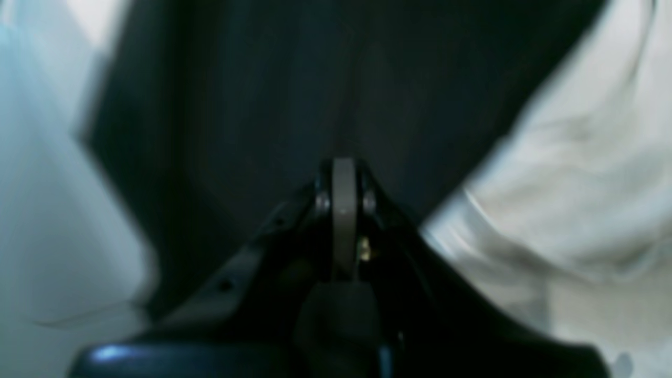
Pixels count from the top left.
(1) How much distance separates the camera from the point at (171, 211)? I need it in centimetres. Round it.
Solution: 32 cm or so.
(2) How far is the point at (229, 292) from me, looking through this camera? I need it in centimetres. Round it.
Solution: Roughly 6 cm from the viewpoint.
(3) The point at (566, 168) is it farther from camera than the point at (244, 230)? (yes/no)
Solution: No.
